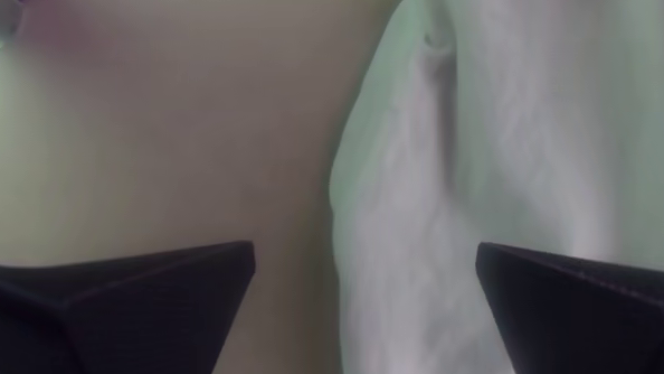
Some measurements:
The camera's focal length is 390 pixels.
1. In terms of distance to the camera, which is greater: point (556, 347) or point (281, 158)? Tell me briefly.
Looks like point (281, 158).
2. If I'm looking through this camera, how far away is point (187, 120)? A rough figure will do. Tell me briefly.
7 inches or so.
3. distance camera point (360, 242)
A rough figure will do. Tell me briefly.
It's roughly 6 inches from the lens.
4. What's the camera's distance to point (324, 202)? A rough figure will do. Tell me briefly.
It's about 6 inches away.
5. how far away is point (629, 21) from the camera in this shot
A rough figure will do. Tell me briefly.
Maybe 6 inches.
6. What's the range from the camera to point (655, 40)? A rough figure will do. Tell me briefly.
Its depth is about 6 inches.
